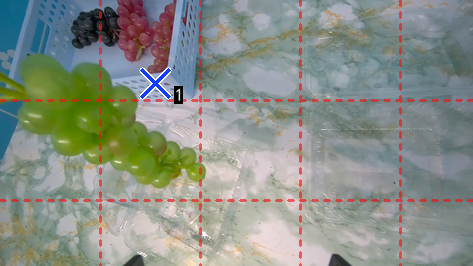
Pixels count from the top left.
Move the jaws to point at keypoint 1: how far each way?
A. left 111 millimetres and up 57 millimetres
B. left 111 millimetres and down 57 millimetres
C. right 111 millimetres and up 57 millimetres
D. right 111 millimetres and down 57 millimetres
A
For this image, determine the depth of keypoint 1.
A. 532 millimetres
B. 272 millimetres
B
